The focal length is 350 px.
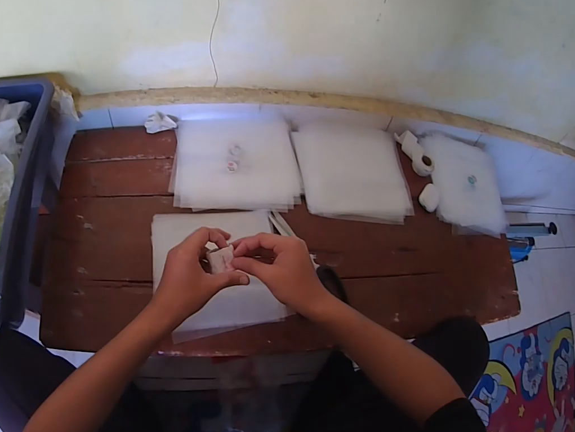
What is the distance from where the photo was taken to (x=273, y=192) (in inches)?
24.23

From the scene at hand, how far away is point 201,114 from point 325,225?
318mm

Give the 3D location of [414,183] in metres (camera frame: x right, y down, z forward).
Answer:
(0.276, -0.071, 0.704)

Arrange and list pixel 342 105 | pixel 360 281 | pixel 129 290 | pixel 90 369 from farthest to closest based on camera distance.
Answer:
1. pixel 342 105
2. pixel 360 281
3. pixel 129 290
4. pixel 90 369

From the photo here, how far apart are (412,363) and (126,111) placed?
0.645 metres

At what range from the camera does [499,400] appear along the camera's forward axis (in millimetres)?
855

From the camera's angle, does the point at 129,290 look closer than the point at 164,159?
Yes

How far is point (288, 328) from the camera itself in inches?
21.07

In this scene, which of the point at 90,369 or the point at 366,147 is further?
the point at 366,147

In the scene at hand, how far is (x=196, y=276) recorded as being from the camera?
38.5 centimetres

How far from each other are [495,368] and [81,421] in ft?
3.787

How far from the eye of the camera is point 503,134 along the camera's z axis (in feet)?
2.782

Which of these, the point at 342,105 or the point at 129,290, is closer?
the point at 129,290

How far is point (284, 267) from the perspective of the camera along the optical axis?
402 millimetres

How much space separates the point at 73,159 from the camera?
57.5 centimetres

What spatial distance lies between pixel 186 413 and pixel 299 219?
19.84 inches

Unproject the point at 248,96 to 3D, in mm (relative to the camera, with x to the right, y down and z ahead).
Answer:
(-69, -238, 659)

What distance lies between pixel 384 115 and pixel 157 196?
1.700 feet

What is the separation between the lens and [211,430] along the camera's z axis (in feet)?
2.207

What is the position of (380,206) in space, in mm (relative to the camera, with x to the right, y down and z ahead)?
(181, -21, 653)

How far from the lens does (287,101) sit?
0.676 metres

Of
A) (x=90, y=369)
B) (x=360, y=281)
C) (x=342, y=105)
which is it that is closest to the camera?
(x=90, y=369)

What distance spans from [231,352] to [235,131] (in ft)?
1.343
